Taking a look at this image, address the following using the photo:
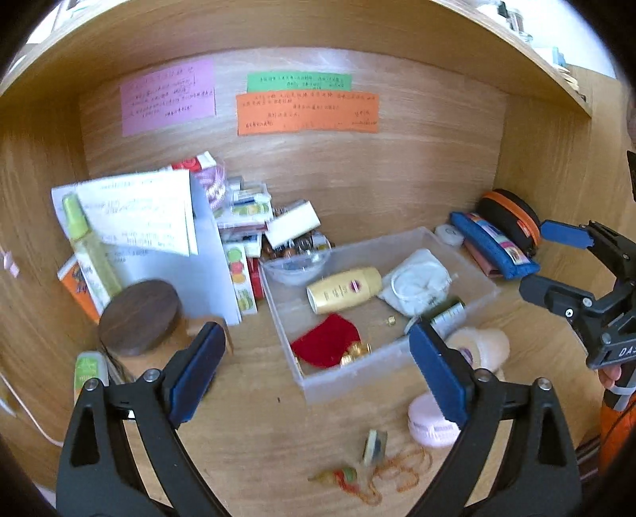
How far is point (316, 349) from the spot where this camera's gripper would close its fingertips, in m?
0.14

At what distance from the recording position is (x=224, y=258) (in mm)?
256

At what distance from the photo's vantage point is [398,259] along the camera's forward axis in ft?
1.20

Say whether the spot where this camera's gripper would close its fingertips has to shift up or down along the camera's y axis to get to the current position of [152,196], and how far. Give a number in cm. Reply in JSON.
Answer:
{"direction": "up", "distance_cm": 8.4}

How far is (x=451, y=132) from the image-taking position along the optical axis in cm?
35.9

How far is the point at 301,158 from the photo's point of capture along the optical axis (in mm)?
340

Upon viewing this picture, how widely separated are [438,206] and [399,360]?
1.125 feet

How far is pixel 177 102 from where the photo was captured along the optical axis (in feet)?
0.79

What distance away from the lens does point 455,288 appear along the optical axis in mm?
310

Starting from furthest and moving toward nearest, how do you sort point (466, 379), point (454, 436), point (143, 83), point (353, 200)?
point (353, 200)
point (143, 83)
point (454, 436)
point (466, 379)

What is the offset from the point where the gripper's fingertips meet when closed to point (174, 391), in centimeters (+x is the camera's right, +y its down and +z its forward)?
(-4.6, 0.9, -7.0)

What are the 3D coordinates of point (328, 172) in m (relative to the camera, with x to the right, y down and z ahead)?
(0.016, -0.131, 0.363)

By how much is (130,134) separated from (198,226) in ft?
0.69

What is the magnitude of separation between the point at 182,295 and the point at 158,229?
122 millimetres

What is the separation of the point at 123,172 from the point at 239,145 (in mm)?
192

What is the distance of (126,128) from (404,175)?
459mm

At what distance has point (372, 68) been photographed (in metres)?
0.27

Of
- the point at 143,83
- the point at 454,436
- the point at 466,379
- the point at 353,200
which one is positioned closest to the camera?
the point at 466,379

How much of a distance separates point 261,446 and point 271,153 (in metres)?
0.36

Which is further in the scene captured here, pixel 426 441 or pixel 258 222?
pixel 258 222

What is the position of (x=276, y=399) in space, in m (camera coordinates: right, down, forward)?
(-0.043, 0.148, 0.221)

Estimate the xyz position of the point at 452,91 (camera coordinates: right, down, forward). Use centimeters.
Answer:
(23.8, -29.3, 30.8)

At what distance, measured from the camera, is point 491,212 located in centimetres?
39.6

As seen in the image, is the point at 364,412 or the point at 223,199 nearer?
the point at 364,412

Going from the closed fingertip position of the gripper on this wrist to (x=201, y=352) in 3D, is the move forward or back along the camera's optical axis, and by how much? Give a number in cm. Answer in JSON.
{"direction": "back", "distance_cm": 4.8}

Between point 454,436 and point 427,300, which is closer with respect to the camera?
point 454,436

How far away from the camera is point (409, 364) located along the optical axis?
0.25 metres
